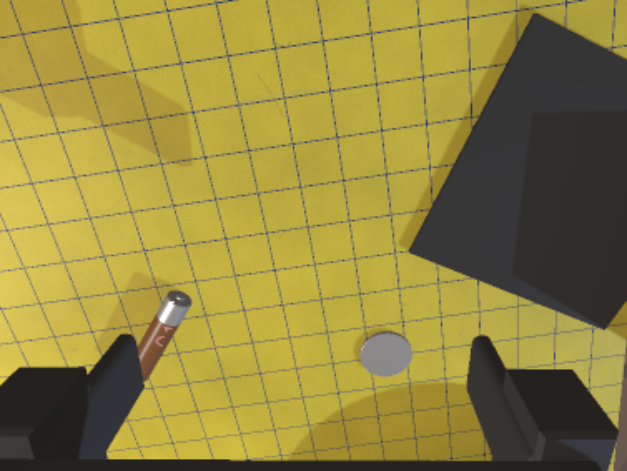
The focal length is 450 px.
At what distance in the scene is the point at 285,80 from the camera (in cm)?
15.7

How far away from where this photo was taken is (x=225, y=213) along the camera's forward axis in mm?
177

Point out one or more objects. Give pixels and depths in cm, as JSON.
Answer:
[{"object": "battery", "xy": [162, 330], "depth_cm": 18.5}, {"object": "coin", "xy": [386, 353], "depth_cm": 19.7}, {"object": "tile", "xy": [576, 175], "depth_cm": 16.3}]

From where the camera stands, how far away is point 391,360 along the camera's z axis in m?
0.198

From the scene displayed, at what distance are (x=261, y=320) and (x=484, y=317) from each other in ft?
0.317

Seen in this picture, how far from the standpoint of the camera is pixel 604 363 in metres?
0.198

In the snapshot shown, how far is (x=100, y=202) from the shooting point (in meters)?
0.177

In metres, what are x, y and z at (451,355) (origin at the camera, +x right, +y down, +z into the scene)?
(0.062, 0.054, 0.199)

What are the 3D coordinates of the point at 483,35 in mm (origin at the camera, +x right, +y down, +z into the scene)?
(59, -69, 149)

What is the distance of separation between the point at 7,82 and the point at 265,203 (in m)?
0.098

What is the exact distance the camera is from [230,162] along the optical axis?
0.169 metres

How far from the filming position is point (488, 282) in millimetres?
181

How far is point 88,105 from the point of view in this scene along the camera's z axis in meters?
0.163
